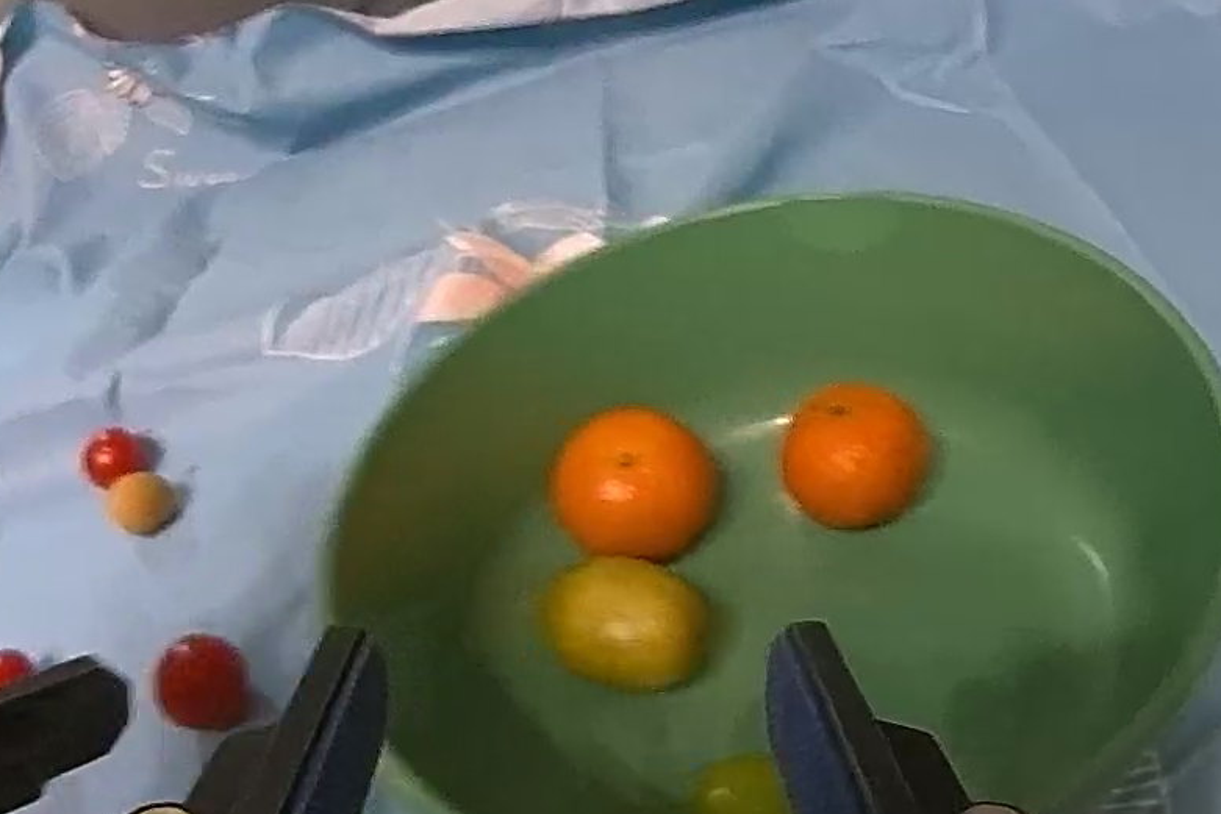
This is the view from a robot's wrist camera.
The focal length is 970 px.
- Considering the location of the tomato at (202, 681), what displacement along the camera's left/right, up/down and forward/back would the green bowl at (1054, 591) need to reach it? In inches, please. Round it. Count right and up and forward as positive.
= [-9, -1, 2]
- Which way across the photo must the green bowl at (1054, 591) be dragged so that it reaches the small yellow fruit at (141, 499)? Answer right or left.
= left
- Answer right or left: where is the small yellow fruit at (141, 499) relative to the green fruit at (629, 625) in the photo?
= left
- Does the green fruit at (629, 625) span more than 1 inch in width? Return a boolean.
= true
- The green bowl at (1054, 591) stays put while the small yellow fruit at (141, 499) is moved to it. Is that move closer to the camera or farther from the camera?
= closer
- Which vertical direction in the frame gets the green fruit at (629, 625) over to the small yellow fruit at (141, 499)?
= up
